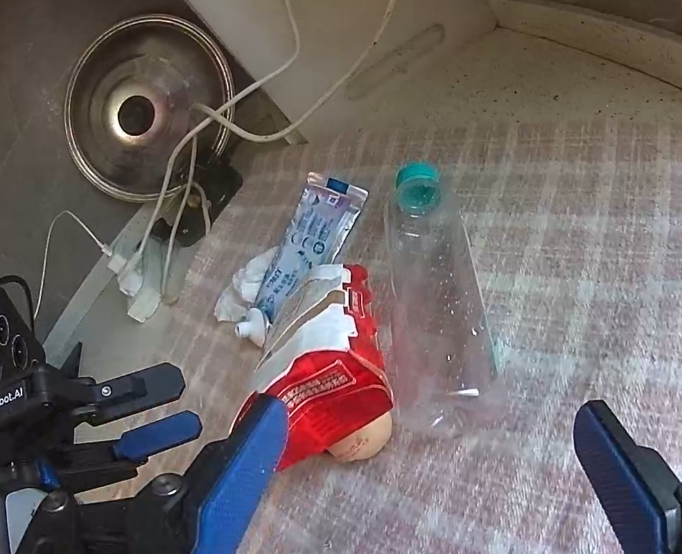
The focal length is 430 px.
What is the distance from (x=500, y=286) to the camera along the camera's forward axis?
9.88 inches

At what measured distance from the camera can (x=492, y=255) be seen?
10.49 inches

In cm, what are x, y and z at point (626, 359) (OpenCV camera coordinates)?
(13.9, 4.1, 17.3)

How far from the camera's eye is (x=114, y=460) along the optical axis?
22.0 centimetres

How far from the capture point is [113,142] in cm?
58.8

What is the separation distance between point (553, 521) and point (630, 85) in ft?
1.12

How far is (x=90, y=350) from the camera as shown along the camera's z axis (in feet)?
2.19

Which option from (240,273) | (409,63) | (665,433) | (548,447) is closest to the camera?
(665,433)

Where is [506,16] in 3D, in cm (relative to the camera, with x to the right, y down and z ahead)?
(18.2, -31.5, 41.1)

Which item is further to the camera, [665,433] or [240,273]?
[240,273]

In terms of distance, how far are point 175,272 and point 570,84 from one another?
0.53 meters

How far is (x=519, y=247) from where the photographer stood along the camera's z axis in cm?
25.6

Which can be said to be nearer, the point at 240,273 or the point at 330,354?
the point at 330,354

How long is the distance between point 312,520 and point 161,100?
1.929ft

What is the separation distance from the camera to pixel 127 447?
0.733 feet

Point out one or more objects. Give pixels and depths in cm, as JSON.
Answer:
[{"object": "carton", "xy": [326, 377], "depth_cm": 18.1}, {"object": "metal lid", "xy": [146, 107], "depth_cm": 56.6}, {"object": "bottle", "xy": [437, 315], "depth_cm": 26.8}]

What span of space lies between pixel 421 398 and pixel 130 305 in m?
0.46

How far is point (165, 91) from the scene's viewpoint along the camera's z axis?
564mm
